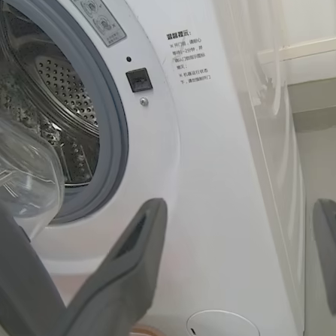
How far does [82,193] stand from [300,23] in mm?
826

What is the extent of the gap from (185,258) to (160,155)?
0.428ft

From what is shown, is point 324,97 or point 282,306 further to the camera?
point 324,97

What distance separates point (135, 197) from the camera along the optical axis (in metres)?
0.443

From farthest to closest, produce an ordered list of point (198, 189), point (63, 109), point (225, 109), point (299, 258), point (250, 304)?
point (63, 109) > point (299, 258) > point (250, 304) > point (198, 189) > point (225, 109)

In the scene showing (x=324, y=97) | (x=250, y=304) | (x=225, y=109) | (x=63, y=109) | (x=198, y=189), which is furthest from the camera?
(x=324, y=97)

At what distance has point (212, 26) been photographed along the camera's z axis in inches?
11.54

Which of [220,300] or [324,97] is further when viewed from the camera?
[324,97]

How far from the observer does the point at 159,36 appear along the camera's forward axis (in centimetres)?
30.9

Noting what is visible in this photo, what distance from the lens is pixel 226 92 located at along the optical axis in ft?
1.041

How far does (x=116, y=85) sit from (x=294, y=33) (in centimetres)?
81.0

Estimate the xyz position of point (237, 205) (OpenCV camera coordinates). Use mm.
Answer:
(74, 40, 376)

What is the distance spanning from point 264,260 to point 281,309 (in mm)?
83

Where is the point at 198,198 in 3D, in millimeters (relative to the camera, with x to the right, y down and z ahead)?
(34, 34, 387)

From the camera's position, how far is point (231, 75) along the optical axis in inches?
12.23

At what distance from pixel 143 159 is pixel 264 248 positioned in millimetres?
166

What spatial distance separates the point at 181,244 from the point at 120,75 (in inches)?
7.87

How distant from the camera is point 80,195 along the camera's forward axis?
471 mm

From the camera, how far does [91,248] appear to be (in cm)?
52.0

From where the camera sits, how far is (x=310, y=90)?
1.027 m

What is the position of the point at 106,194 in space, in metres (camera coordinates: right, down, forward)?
(-0.069, 0.032, 0.455)

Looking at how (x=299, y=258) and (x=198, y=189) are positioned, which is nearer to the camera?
(x=198, y=189)

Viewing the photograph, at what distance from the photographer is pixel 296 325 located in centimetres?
45.6
